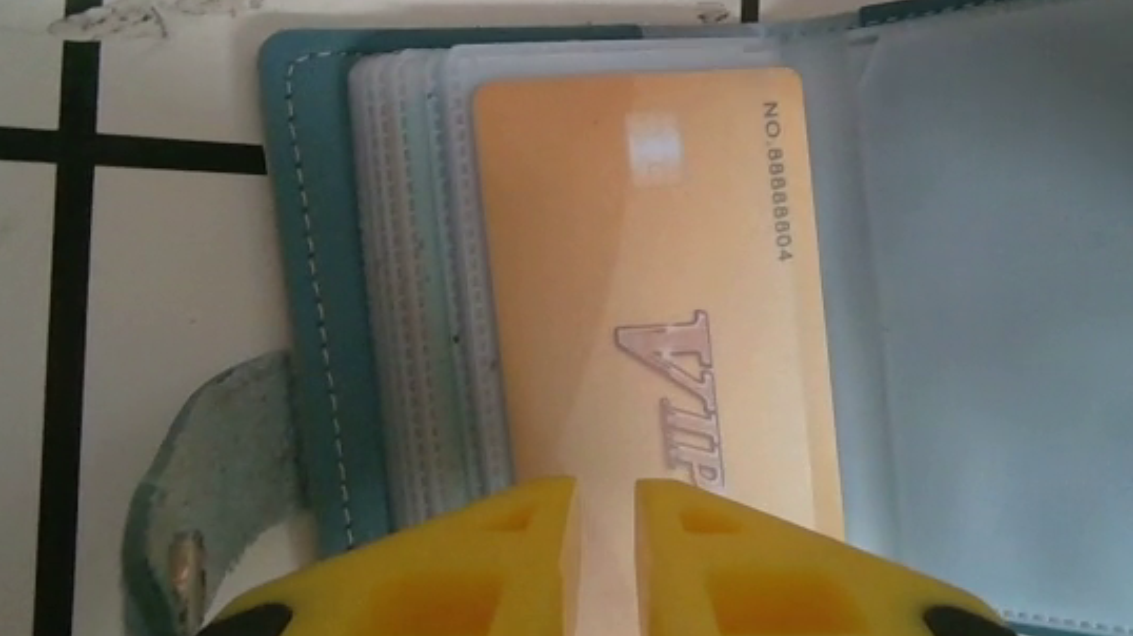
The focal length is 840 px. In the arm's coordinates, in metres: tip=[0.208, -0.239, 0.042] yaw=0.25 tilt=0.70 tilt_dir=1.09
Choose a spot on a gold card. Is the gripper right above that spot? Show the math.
Gold card: at (653, 316)
Where the gripper would land: (530, 472)
Error right in the image ≈ 0.020 m
Error up in the image ≈ 0.020 m
Image right, in the arm's axes = (cos(yaw), sin(yaw)) = (cos(0.25), sin(0.25)) = (0.969, 0.247)
Image up, in the arm's axes = (-sin(yaw), cos(yaw)) = (-0.247, 0.969)
Move = error right × image right + error up × image up = 0.020 × (0.969, 0.247) + 0.020 × (-0.247, 0.969) = (0.014, 0.024) m
Target = tip + move = (0.208, -0.239) + (0.014, 0.024) = (0.222, -0.215) m
Length of the move = √(0.014² + 0.024²) = 0.028 m
Lined up (within 0.02 m)? 0.028 ≥ 0.02, so no
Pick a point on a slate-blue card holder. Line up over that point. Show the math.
Slate-blue card holder: at (1106, 338)
Where the gripper would land: (530, 472)
Error right in the image ≈ 0.076 m
Error up in the image ≈ 0.017 m
Image right, in the arm's axes = (cos(yaw), sin(yaw)) = (cos(0.25), sin(0.25)) = (0.969, 0.247)
Image up, in the arm's axes = (-sin(yaw), cos(yaw)) = (-0.247, 0.969)
Move = error right × image right + error up × image up = 0.076 × (0.969, 0.247) + 0.017 × (-0.247, 0.969) = (0.069, 0.035) m
Target = tip + move = (0.208, -0.239) + (0.069, 0.035) = (0.277, -0.204) m
Length of the move = √(0.069² + 0.035²) = 0.077 m
Lined up before the move (within 0.02 m)? 0.077 ≥ 0.02, so no
